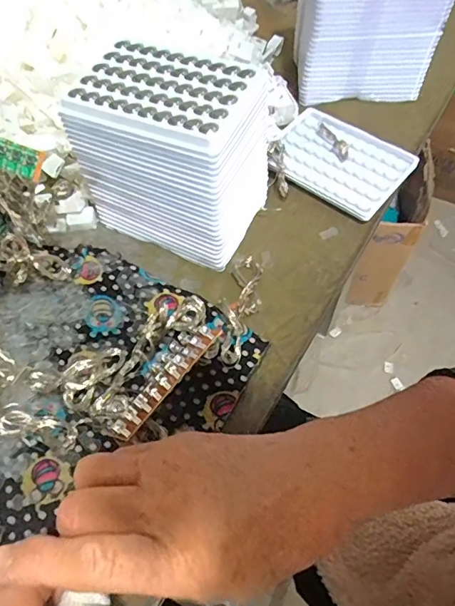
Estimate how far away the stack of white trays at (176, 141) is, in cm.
38.0
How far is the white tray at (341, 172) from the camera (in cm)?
46.0
